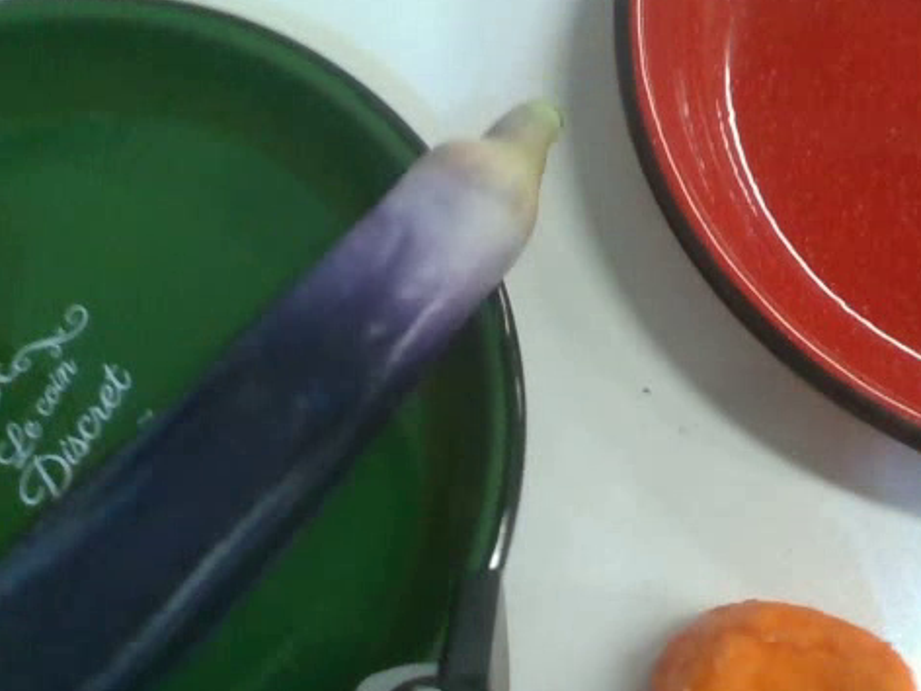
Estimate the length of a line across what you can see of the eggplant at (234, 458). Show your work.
Actual span ≈ 3.4 cm
Opposite edges: (182, 403), (297, 525)
Apparent span = √((297 - 182)² + (525 - 403)²) = 168 px
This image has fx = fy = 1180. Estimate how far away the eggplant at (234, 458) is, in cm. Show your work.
Depth = focal length · actual span / apparent span = 1180 · 3.4 / 168 = 23.9 cm
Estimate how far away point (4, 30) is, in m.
0.290
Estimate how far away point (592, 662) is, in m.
0.274
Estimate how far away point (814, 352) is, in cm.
25.9
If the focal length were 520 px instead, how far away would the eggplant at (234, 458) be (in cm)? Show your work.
Depth = focal length · actual span / apparent span = 520 · 3.4 / 168 = 10.5 cm
